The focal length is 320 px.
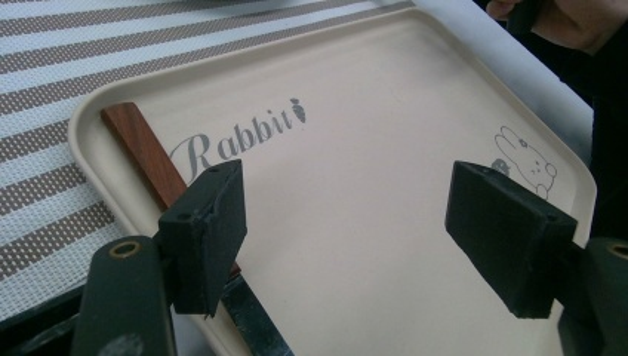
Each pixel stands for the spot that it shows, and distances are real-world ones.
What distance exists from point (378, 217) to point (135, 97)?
0.150m

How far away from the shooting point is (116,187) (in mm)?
141

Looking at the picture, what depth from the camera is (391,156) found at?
23.1 cm

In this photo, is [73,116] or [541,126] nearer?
[73,116]

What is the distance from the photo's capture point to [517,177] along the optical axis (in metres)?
0.289

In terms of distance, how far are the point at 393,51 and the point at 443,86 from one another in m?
0.061

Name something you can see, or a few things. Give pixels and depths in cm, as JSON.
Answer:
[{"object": "knife handle", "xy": [144, 152], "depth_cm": 14.4}]

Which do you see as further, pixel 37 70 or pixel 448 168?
pixel 448 168

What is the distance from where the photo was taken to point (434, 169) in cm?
24.4

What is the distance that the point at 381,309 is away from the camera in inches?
6.51

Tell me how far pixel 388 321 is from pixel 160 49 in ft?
0.668

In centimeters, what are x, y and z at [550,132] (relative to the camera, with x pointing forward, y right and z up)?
(34.3, 25.4, 4.9)

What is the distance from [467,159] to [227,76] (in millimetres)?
201

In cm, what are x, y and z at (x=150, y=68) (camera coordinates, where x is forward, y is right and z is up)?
(18.6, -9.5, 6.3)

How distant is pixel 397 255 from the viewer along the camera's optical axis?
18.7 cm

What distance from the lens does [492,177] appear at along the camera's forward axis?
8.8 centimetres

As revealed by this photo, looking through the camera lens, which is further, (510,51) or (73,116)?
(510,51)

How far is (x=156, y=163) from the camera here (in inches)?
5.64
